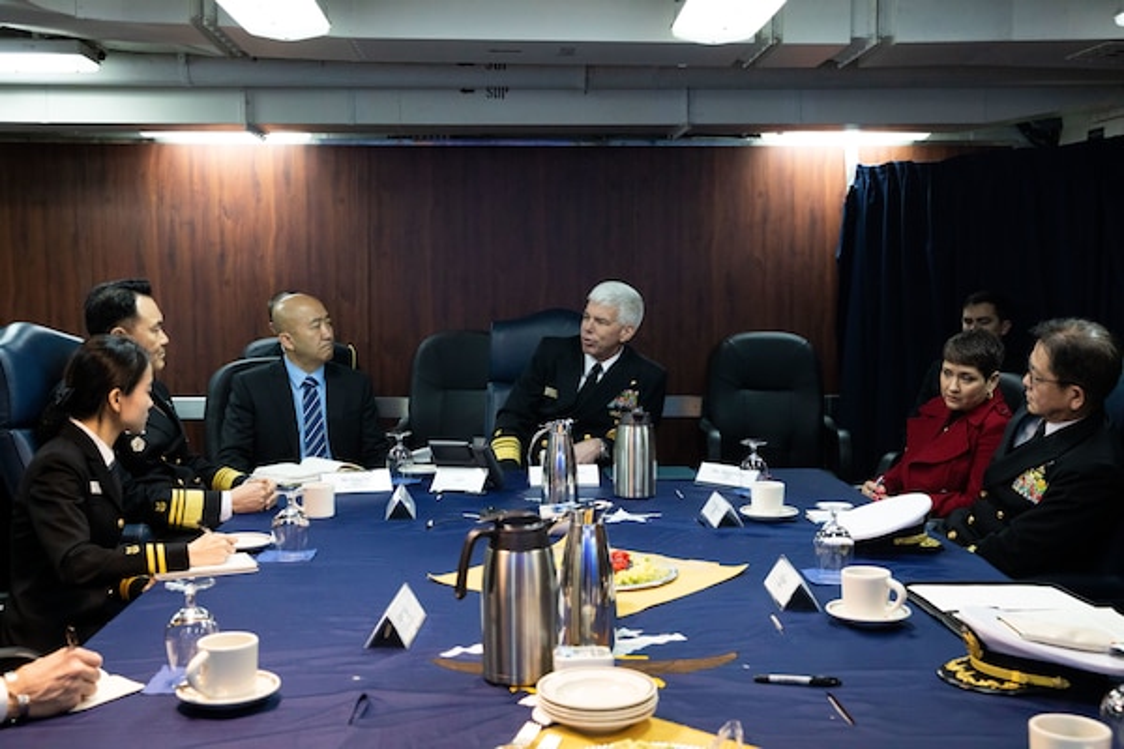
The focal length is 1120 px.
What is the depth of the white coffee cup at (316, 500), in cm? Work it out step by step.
Edge pixels: (319, 481), (319, 519)
Real span ≈ 10.6 cm
Span in pixels = 519 - 481 = 38 px
Distance from the camera = focal length · real span / span in pixels = 1120 · 10.6 / 38 = 312.4 cm
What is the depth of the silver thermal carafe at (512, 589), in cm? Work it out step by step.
Edge pixels: (504, 511), (512, 688)
Real span ≈ 28.4 cm
Span in pixels = √((512 - 504)² + (688 - 511)²) = 177 px
Distance from the camera = focal length · real span / span in pixels = 1120 · 28.4 / 177 = 179.7 cm
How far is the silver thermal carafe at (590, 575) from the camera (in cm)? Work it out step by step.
Edge pixels: (588, 504), (587, 646)
Real span ≈ 23.8 cm
Span in pixels = √((588 - 587)² + (646 - 504)²) = 142 px
Distance from the camera = focal length · real span / span in pixels = 1120 · 23.8 / 142 = 187.7 cm
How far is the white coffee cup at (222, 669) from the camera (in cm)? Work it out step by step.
Edge pixels: (186, 669), (258, 669)
Real span ≈ 10.8 cm
Span in pixels = 258 - 186 = 72 px
Distance from the camera = focal length · real span / span in pixels = 1120 · 10.8 / 72 = 168.0 cm
